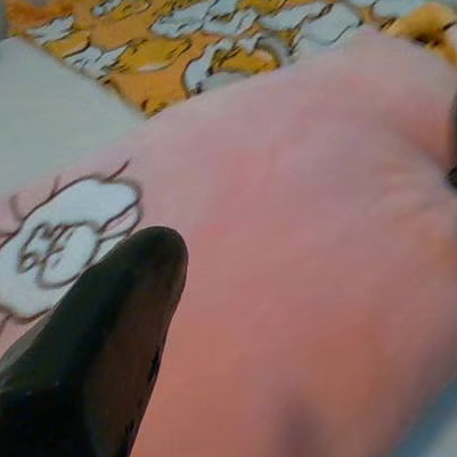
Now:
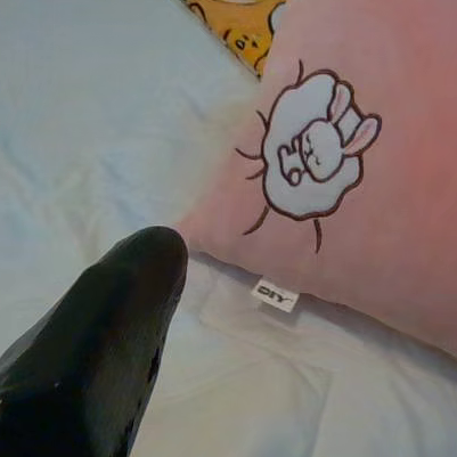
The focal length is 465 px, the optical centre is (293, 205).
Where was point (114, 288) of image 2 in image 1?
on the gripper
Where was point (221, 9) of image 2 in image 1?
[134, 81]
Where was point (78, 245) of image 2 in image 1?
hidden
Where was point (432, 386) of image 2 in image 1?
hidden
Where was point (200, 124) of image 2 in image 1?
hidden
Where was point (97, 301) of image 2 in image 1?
on the gripper
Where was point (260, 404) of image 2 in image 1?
out of view
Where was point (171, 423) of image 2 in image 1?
out of view
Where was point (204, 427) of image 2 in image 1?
out of view
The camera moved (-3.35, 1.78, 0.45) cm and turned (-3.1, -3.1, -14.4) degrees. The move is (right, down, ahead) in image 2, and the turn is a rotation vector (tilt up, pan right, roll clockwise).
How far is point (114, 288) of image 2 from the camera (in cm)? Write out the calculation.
Match in image 1: it moves with the camera, so can't triangulate
Depth by eye ≈ 7.1 cm
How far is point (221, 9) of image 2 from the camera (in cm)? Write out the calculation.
Match in image 1: (134, 81)
Lens distortion: small
Corrected for the turn = (134, 81) rotated by (3.1, 3.1, 14.4) degrees = (198, 23)
Parallax in x = 198 - 221 = -23 px
Pixels from centre = 198 - 293 = -95 px
Depth = (focal length * move right - pixels from centre * move ahead) / parallax = (465 * (-3.35) - (-95) * 0.45) / (-23) = (-1557.75 - (-42.75)) / (-23) = -1515 / (-23) = 65.9 cm
